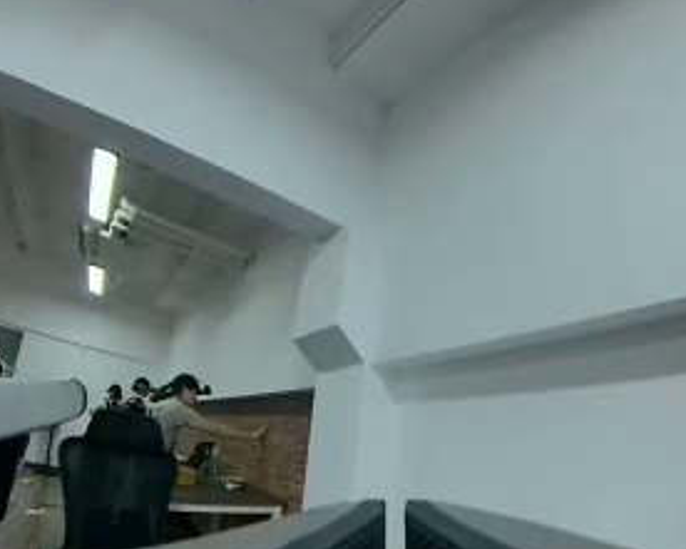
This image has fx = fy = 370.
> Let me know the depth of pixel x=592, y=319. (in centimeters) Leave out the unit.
86.8
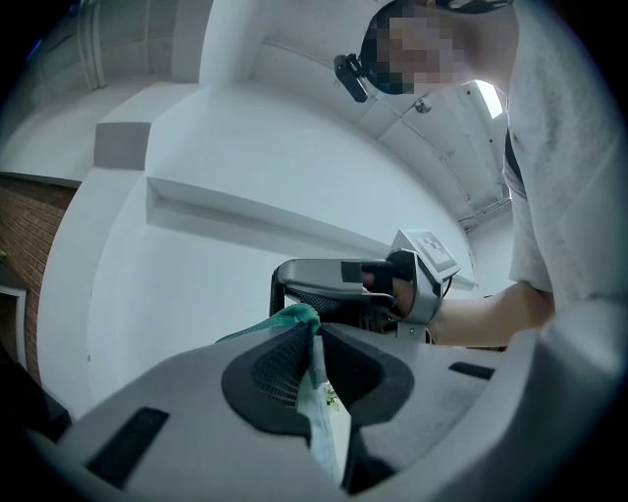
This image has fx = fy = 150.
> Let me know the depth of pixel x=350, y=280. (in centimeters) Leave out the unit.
12.0
